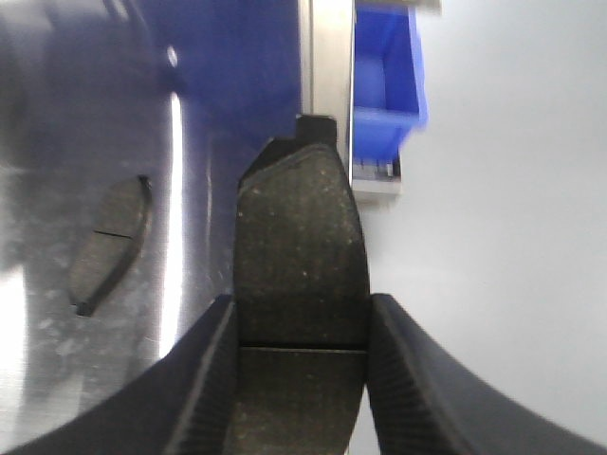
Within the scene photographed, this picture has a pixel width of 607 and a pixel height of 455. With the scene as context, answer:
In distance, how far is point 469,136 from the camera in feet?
3.914

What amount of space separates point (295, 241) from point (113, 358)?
0.247 m

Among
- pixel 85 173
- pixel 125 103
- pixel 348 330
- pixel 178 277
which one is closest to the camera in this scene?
pixel 348 330

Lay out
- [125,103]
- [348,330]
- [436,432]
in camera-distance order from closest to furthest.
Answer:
[436,432]
[348,330]
[125,103]

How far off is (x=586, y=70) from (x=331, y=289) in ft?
5.671

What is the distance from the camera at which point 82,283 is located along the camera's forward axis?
0.329 m

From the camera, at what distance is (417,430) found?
0.239ft

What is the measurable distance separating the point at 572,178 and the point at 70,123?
1328 mm

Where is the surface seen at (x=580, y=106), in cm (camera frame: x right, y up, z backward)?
(85.3, 32.8, -144.4)

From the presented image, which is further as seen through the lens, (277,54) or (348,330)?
(277,54)

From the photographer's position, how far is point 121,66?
16.96 inches

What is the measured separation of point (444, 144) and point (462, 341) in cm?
46.8

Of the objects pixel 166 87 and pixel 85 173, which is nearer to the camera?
pixel 85 173

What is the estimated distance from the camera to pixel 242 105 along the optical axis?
1.340ft

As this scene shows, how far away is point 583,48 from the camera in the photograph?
155.2 centimetres

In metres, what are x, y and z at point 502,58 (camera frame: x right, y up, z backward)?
(0.506, 0.393, -1.193)

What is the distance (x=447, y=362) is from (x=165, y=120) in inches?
14.34

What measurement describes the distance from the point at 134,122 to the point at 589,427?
1.168 m

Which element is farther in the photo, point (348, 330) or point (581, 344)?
point (581, 344)

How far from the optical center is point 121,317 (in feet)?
1.068

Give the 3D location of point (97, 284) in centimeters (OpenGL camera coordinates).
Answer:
(-14.2, -5.0, -32.7)

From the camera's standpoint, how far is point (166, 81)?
42.2 centimetres

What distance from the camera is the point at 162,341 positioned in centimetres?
31.6
